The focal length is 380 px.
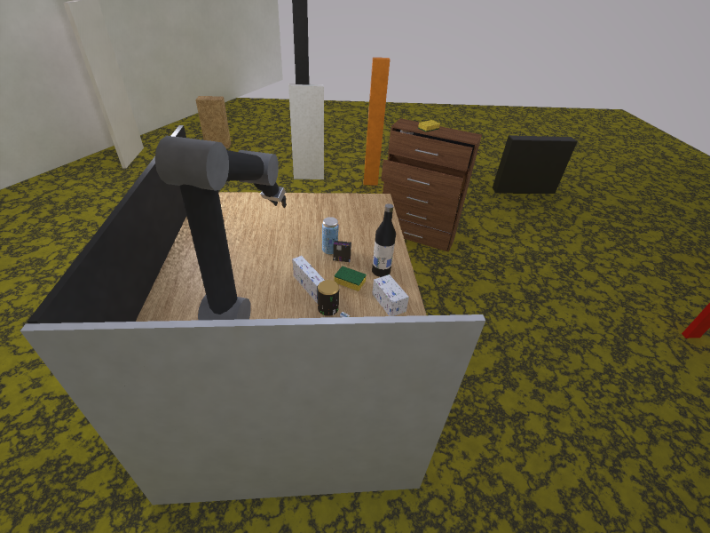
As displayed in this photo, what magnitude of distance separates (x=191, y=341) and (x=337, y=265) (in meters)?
0.769

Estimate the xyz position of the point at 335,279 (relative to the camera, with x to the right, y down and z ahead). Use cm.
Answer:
(-7.6, 4.9, 146.1)

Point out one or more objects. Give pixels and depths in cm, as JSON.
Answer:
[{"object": "bottle", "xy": [384, 244], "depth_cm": 141.4}, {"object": "jar", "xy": [329, 234], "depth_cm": 153.7}, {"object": "box", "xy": [306, 276], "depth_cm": 137.8}]

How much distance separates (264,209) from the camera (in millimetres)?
1857

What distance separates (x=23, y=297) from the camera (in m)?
2.213

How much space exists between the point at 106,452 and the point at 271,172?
4.413ft

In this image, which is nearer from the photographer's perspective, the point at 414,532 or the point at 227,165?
the point at 227,165

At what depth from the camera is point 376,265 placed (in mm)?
1487

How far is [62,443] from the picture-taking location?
159.3 centimetres

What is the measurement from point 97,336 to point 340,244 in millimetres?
887

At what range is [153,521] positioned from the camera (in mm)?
1399

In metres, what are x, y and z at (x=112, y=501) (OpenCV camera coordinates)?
(-0.913, 0.883, 1.440)

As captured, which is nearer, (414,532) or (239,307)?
(239,307)

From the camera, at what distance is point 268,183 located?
1.246 meters

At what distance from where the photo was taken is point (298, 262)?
4.663 ft

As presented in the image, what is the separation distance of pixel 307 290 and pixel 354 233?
0.438 metres

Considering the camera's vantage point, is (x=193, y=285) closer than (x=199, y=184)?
No

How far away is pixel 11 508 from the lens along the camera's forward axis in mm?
1406
